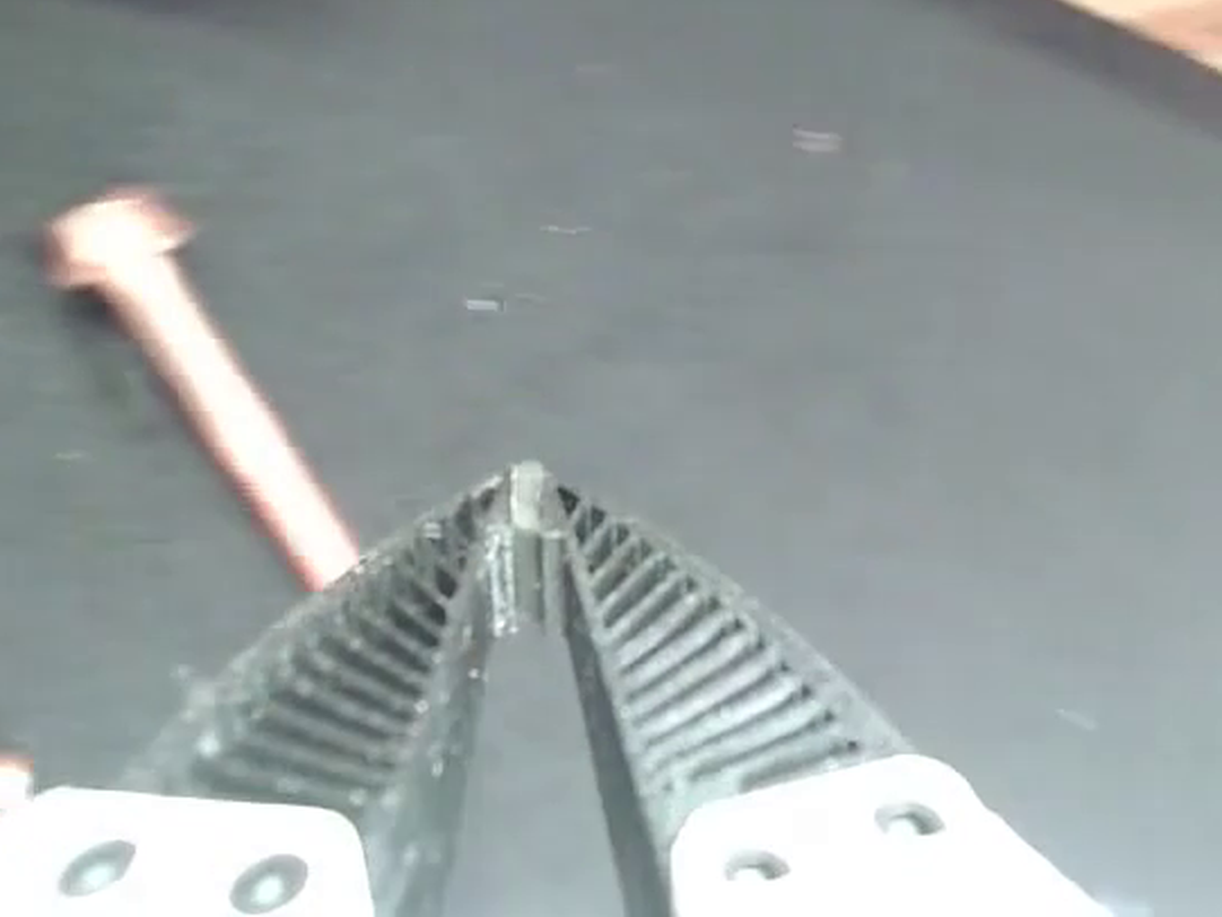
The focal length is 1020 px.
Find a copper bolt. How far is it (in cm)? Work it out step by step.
Location: (204, 400)
Opposite edges: (84, 206), (351, 533)
Apparent size = √((351 − 84)² + (533 − 206)²) = 422 px
Real size ≈ 7.3 cm
Distance = focal length × real size / apparent size = 1020 × 7.3 / 422 = 17.6 cm
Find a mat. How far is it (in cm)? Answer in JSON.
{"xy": [897, 400], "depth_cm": 24.8}
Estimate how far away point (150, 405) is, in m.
0.180
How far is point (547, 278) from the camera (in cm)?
20.8
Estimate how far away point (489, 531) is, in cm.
12.0
